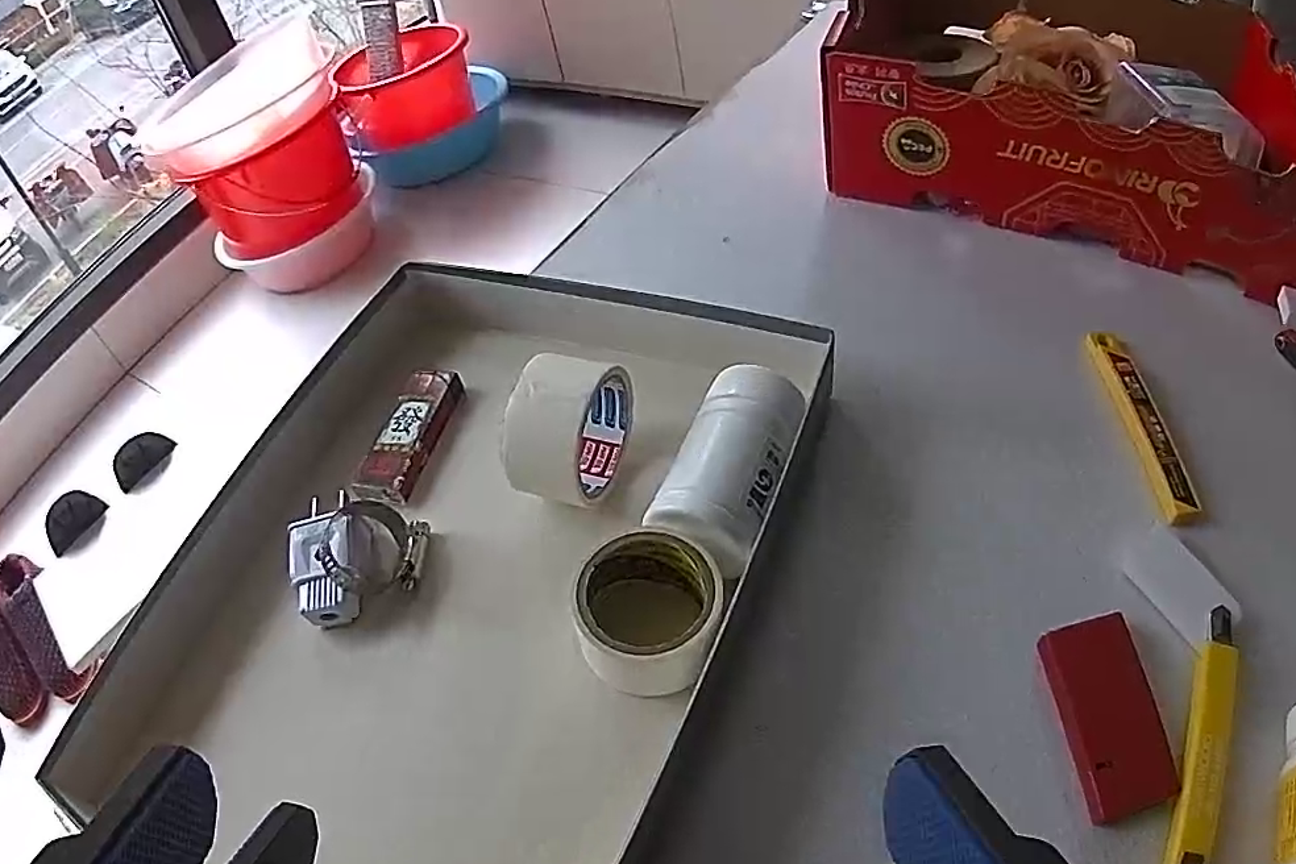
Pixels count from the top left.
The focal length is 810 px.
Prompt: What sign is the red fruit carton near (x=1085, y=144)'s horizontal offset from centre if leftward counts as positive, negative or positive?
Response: Negative.

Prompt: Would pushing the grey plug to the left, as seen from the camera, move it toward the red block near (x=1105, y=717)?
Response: No.

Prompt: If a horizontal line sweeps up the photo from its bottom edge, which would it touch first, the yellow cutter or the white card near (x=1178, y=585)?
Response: The yellow cutter.

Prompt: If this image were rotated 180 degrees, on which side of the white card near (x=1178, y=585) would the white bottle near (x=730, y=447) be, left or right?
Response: Right.

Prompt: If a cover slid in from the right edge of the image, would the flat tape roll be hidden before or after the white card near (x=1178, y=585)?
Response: After.

